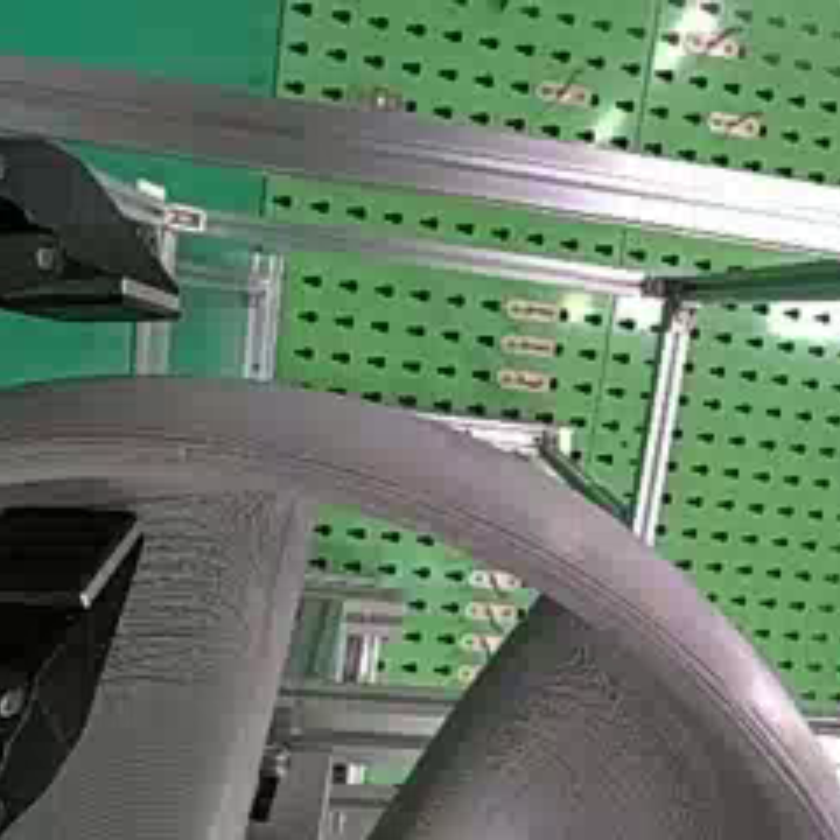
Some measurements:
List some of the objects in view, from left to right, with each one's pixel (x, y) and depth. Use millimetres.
- aluminum profile frame: [152, 341]; 604 mm
- aluminum profile frame: [267, 271]; 984 mm
- aluminum profile frame: [334, 239]; 608 mm
- green perforated board: [460, 610]; 1125 mm
- aluminum profile frame: [505, 435]; 1056 mm
- aluminum profile frame: [677, 320]; 628 mm

